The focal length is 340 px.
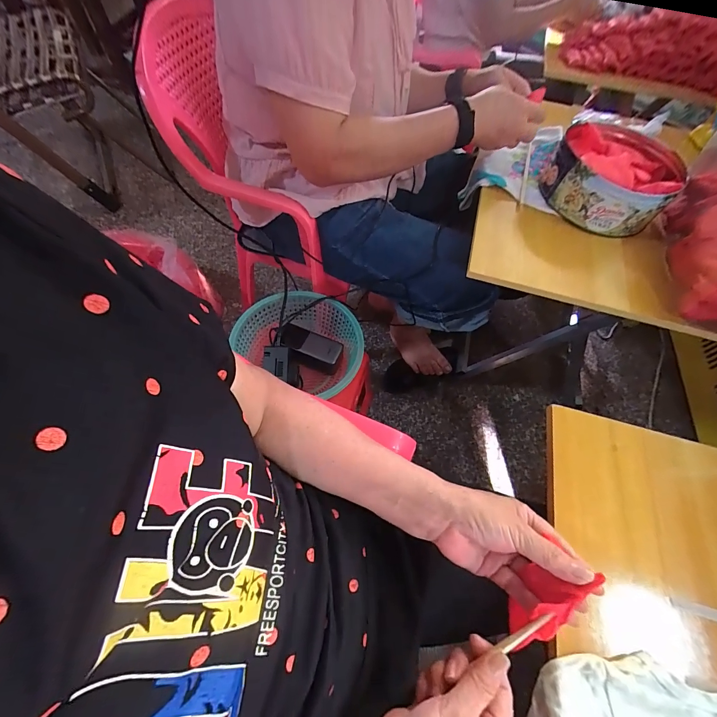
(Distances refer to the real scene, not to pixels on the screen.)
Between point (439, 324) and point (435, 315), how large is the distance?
0.120 ft

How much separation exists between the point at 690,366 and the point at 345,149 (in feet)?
3.857

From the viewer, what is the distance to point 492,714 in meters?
0.250

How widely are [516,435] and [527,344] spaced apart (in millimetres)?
287

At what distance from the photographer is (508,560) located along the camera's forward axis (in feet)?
1.023

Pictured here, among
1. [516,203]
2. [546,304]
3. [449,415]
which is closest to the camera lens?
[516,203]

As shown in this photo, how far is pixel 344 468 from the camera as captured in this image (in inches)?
12.71

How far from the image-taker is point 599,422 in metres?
0.419

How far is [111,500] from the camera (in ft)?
0.501

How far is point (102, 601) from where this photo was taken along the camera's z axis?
14.5 cm

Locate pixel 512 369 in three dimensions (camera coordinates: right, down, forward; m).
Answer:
(0.472, 0.034, 1.028)

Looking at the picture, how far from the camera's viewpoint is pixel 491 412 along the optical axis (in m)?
0.968

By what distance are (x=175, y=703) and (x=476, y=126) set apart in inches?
27.98

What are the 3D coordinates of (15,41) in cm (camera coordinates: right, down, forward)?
(-117.3, -108.6, 115.2)

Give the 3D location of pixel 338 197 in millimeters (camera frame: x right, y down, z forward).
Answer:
(-35, -284, 591)

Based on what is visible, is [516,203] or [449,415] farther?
[449,415]

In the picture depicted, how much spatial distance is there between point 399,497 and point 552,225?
1.665ft

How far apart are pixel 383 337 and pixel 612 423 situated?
0.706 m

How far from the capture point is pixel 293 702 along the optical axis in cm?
23.6

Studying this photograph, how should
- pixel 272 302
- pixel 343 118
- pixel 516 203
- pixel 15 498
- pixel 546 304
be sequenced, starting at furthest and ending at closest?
pixel 546 304 > pixel 272 302 > pixel 516 203 > pixel 343 118 > pixel 15 498

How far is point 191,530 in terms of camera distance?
179mm

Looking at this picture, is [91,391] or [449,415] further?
[449,415]
